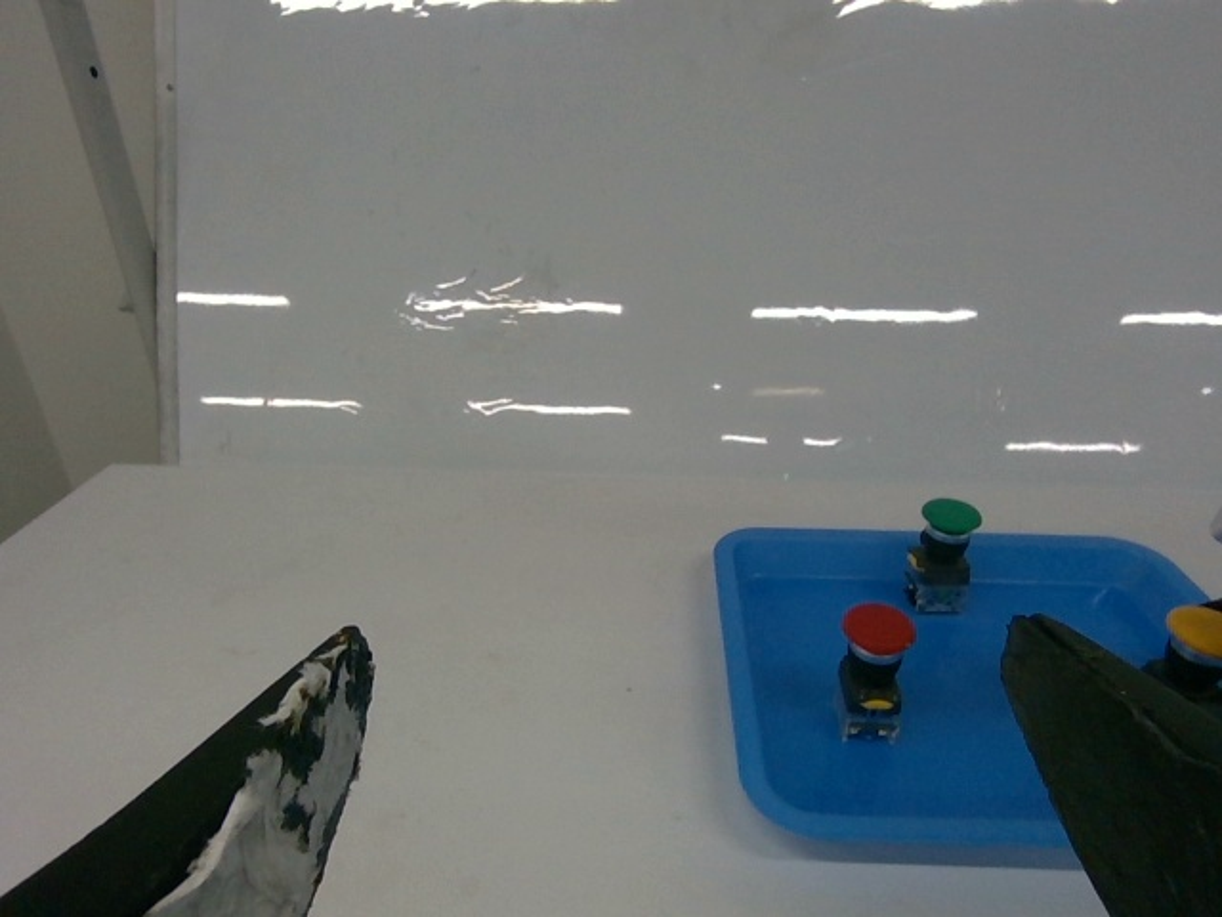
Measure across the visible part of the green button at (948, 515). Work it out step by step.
Physical size ~ 3.7 cm
Edge pixels: (923, 507), (979, 525)
Size in pixels = sqrt((979 - 923)**2 + (525 - 507)**2) = 59 px
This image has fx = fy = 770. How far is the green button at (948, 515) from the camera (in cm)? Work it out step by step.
Distance from the camera = focal length * physical size / size in pixels = 770 * 3.7 / 59 = 48.3 cm
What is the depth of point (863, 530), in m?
0.575
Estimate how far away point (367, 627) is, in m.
0.530
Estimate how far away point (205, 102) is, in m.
0.697
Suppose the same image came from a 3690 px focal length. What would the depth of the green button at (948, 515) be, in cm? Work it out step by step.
Distance from the camera = focal length * physical size / size in pixels = 3690 * 3.7 / 59 = 231.4 cm
